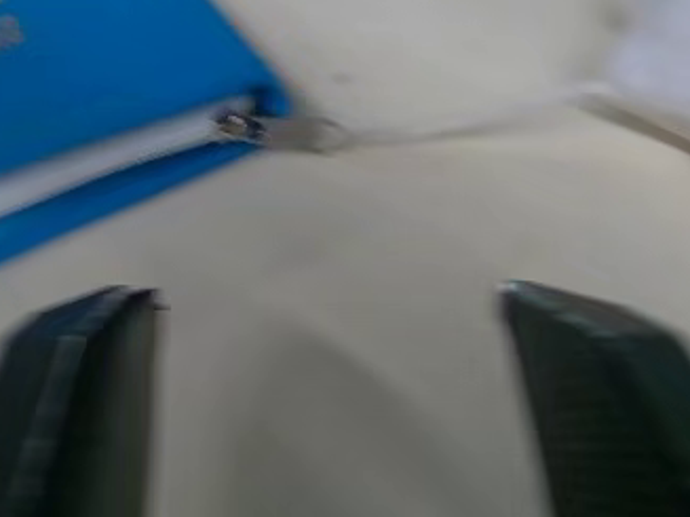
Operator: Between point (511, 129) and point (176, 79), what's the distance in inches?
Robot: approx. 3 inches
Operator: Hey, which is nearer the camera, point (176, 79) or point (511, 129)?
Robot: point (176, 79)
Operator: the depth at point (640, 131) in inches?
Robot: approx. 7 inches
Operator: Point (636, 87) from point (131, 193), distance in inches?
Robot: approx. 4 inches
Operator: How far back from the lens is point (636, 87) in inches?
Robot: approx. 7 inches
